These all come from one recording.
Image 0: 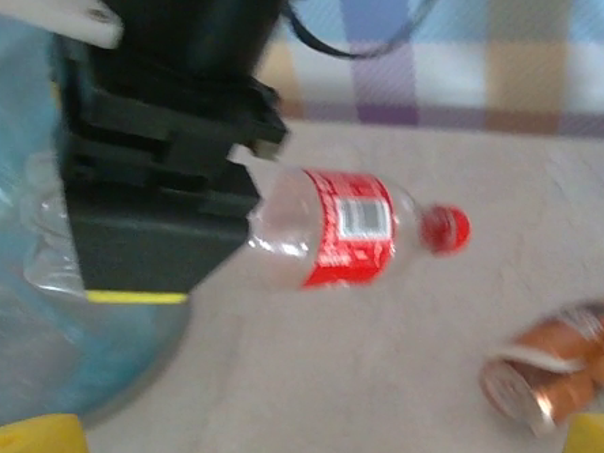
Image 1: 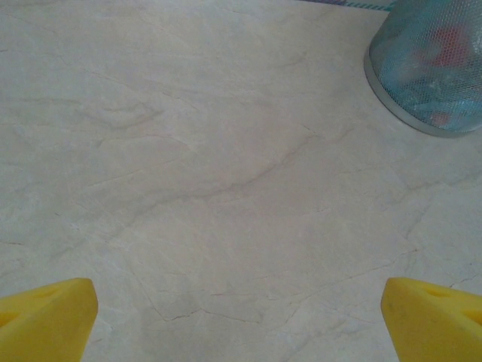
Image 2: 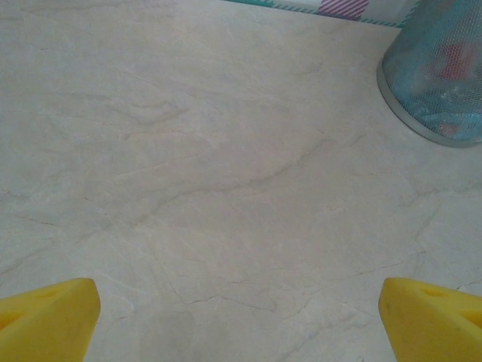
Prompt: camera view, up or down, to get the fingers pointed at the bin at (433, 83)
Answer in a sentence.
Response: Go up to aim at the bin at (433, 83).

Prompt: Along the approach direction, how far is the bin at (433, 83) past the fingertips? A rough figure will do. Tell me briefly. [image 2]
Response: 0.33 meters ahead.

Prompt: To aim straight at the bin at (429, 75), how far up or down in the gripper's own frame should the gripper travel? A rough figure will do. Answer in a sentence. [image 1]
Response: Nudge it 0.03 meters up.

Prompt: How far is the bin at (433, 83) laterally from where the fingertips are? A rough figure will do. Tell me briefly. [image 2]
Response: Just about 0.26 meters to the right.

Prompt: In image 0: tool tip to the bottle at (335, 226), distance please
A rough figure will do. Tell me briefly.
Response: About 0.17 meters straight-line.

